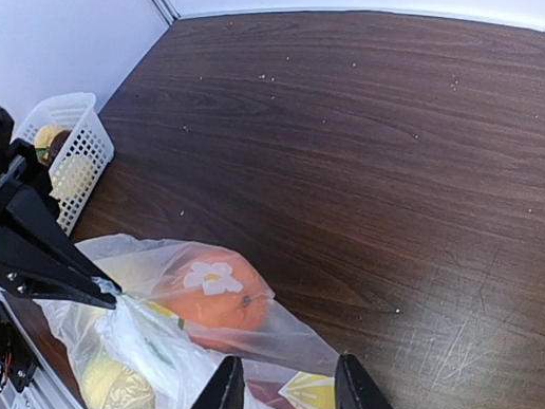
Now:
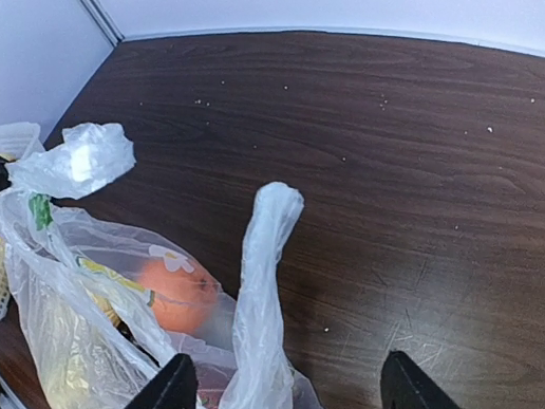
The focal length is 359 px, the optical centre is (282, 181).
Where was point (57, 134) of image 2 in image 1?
[113, 104]
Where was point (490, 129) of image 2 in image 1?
out of view
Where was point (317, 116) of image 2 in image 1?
[387, 94]
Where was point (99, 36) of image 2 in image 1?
[155, 14]
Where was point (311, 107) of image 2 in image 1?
[381, 84]
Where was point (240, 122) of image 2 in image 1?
[307, 97]
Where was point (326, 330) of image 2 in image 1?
[398, 311]
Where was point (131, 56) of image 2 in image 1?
[189, 33]
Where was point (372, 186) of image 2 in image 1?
[446, 165]
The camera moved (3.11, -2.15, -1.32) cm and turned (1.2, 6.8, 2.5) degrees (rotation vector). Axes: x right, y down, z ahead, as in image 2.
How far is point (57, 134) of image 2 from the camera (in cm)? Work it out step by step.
Match in image 1: (113, 104)
Lens distortion: too large to triangulate
Depth ≈ 62.7 cm
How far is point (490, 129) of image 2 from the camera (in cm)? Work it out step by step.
Match in image 1: out of view, so can't triangulate
Depth ≈ 37.4 cm
